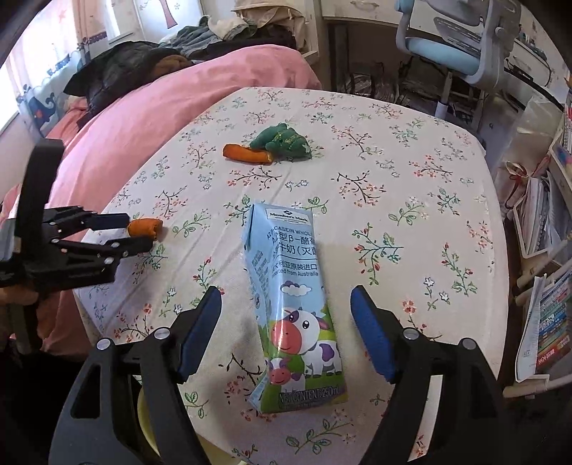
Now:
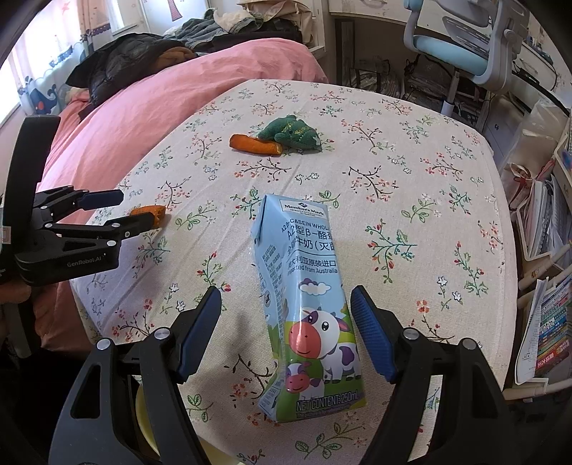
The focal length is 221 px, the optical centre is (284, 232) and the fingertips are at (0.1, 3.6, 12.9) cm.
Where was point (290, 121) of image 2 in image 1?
[280, 129]
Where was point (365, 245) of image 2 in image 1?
[352, 249]
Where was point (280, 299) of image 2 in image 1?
[267, 301]
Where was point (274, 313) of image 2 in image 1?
[262, 314]
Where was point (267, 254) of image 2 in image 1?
[256, 259]
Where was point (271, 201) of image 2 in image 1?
[258, 210]
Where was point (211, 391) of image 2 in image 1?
[206, 389]
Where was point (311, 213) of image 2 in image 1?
[295, 219]
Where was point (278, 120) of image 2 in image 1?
[269, 129]
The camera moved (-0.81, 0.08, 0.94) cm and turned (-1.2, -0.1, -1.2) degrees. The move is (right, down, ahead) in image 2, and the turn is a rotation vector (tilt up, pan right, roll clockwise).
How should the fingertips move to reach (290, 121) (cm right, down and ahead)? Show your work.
Match in image 1: (280, 129)
Lens distortion: small
With the camera's turn undone = (280, 129) rotated by (1.2, 0.1, 1.2) degrees = (283, 123)
Disparity in x = 283 − 290 = -7 px, too small to triangulate
Estimated depth ≈ 22.8 cm
Right of the camera ≈ 0.6 cm
Down from the camera ≈ -12.6 cm
Offset = (right, down, depth) − fingertips = (0.6, -12.6, 22.8) − (0.1, 3.6, 12.9) = (0.5, -16.2, 9.9) cm
Between the fingers? no
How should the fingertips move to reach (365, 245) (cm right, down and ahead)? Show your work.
Match in image 1: (352, 249)
Lens distortion: too large to triangulate
Estimated depth ≈ 16.3 cm
Right of the camera ≈ 6.3 cm
Down from the camera ≈ 1.0 cm
Offset = (right, down, depth) − fingertips = (6.3, 1.0, 16.3) − (0.1, 3.6, 12.9) = (6.2, -2.6, 3.4) cm
Between the fingers? no
